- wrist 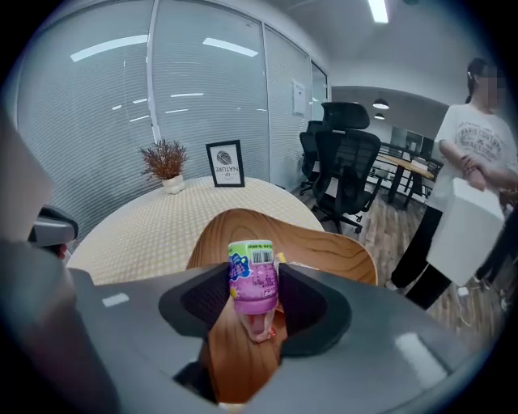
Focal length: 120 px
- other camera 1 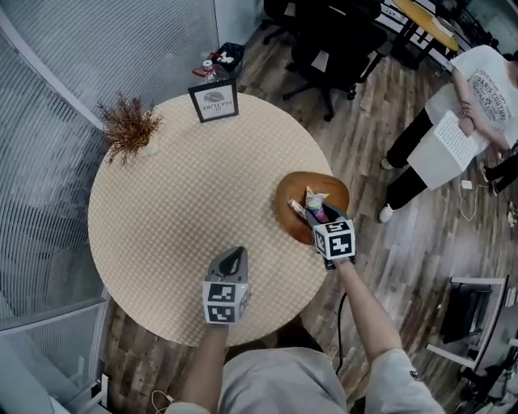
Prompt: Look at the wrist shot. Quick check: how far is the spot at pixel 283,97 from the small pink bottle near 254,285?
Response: 177.8 cm

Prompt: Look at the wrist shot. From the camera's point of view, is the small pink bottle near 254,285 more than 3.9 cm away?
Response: yes

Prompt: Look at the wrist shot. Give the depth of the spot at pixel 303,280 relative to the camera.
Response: 6.4 cm

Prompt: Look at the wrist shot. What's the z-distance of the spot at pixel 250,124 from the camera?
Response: 106.6 cm

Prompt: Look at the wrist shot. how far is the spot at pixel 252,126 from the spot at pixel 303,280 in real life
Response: 131.5 cm

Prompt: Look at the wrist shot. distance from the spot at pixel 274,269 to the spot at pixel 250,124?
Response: 129.0 cm

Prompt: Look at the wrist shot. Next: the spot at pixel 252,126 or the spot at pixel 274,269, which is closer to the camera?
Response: the spot at pixel 274,269

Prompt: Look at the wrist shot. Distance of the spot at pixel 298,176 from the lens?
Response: 201.3 cm

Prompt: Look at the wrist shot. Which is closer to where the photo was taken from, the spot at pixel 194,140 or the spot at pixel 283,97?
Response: the spot at pixel 194,140

